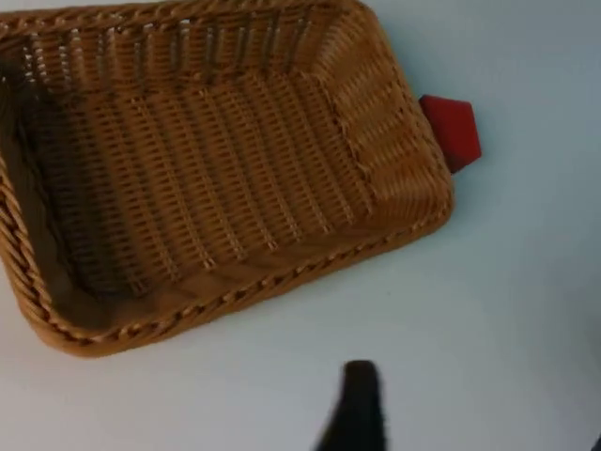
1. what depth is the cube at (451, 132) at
approximately 48.9 centimeters
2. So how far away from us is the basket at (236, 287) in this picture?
approximately 34.0 centimeters
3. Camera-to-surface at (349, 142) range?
approximately 49.5 centimeters
